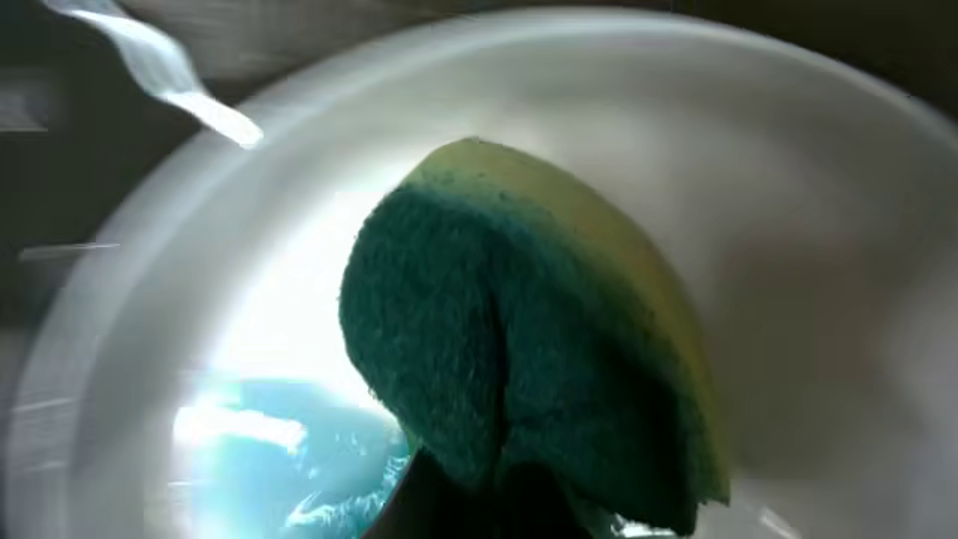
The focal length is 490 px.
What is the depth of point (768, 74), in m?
0.087
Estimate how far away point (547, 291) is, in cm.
8.2
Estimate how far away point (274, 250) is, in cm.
9.1
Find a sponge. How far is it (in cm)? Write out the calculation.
Position in the image: (517, 316)
Endpoints: (435, 457), (659, 255)
Span in pixels = √((659 - 435)² + (457 - 255)²) = 302 px
Real span ≈ 5.5 cm
Distance = focal length · real span / span in pixels = 490 · 5.5 / 302 = 8.9 cm
